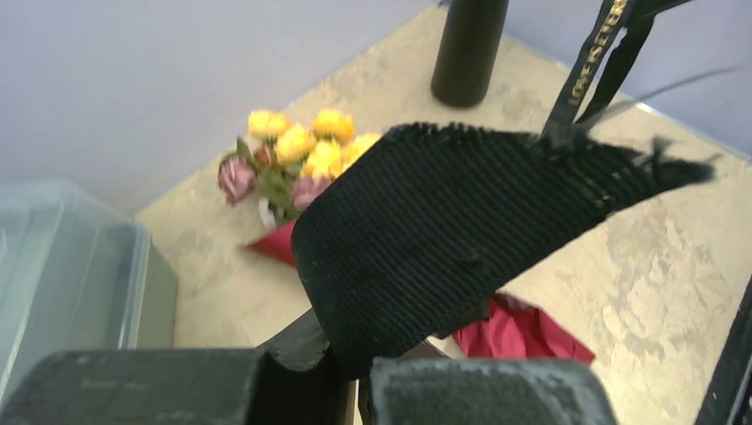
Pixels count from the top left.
[request] Which one is more in the foreground, the pink bloom seen at [236, 177] or the smooth matte black cylinder seen at [473, 27]?
[reply] pink bloom
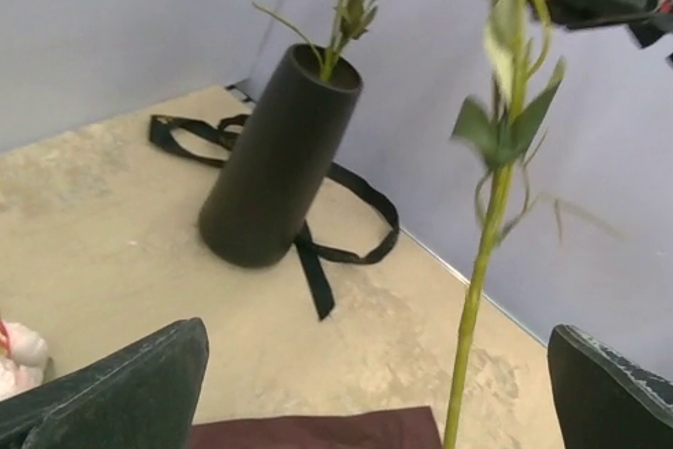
[request] Which one is more in the foreground, the black ribbon seen at [156, 137] or the smooth matte black cylinder seen at [253, 212]?
[reply] smooth matte black cylinder
